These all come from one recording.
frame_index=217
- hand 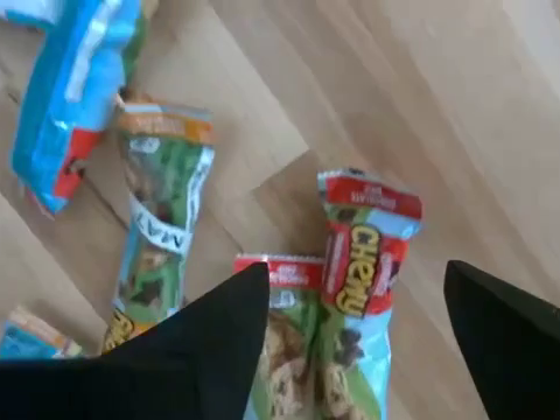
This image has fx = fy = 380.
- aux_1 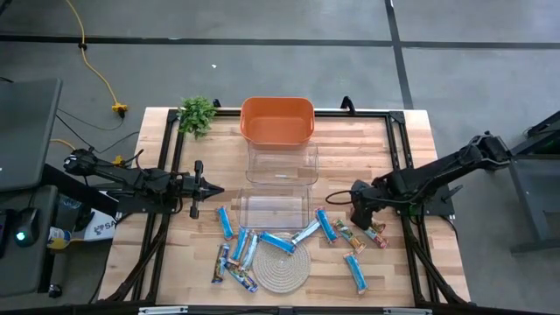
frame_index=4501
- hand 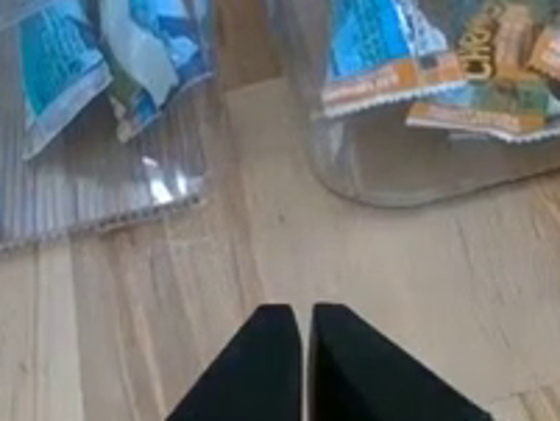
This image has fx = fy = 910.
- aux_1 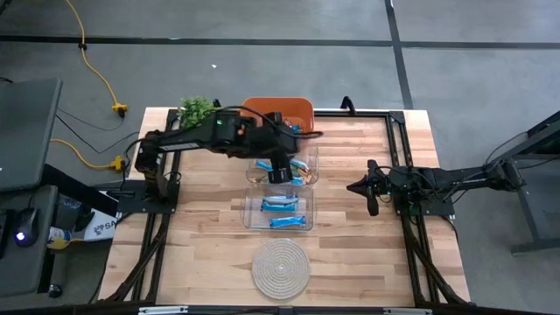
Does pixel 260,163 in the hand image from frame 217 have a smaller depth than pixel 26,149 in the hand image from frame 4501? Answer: Yes.
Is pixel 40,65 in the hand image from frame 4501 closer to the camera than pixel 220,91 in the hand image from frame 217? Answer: No.
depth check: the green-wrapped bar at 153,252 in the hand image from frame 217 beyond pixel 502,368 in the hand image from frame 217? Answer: Yes.
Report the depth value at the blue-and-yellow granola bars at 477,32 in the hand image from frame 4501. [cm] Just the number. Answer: 23.1
